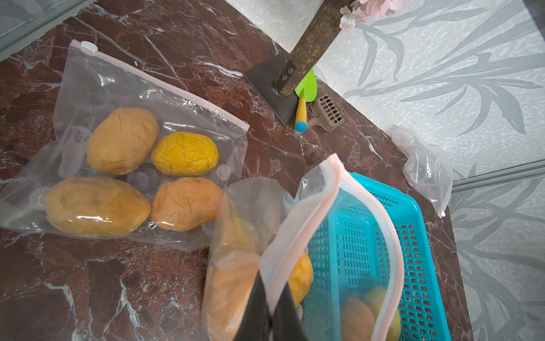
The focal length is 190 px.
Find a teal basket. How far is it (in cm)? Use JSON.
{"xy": [347, 245], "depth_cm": 41.1}
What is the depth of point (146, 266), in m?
0.240
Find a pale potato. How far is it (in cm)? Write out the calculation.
Location: (91, 206)
Endpoints: (96, 235), (98, 176)
Size in the image = √((98 − 96)² + (235 − 176)²) = 59 px
Real size ≈ 5.8 cm
Distance = focal length × real size ÷ size in the image = 190 × 5.8 ÷ 59 = 18.7 cm
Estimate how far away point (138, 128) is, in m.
0.231
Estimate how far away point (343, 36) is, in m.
0.492
